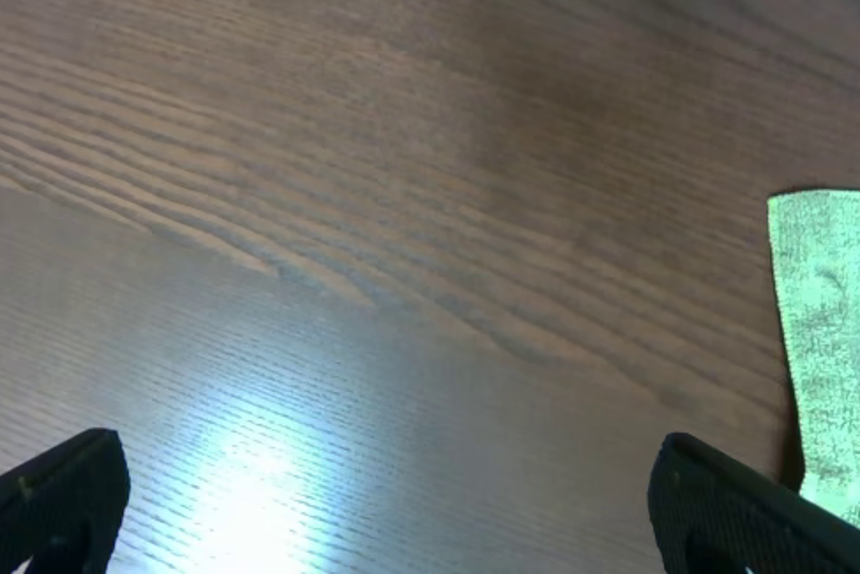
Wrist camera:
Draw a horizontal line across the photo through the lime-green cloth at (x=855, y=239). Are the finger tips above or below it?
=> The finger tips appear below the lime-green cloth at (x=855, y=239) in the photo.
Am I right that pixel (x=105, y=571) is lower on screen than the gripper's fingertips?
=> Yes.
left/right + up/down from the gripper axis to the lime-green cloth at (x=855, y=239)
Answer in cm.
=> You'd move 25.7cm to the right and 5.4cm down.
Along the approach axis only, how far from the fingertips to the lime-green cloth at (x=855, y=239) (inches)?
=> That'd be 8.3in.
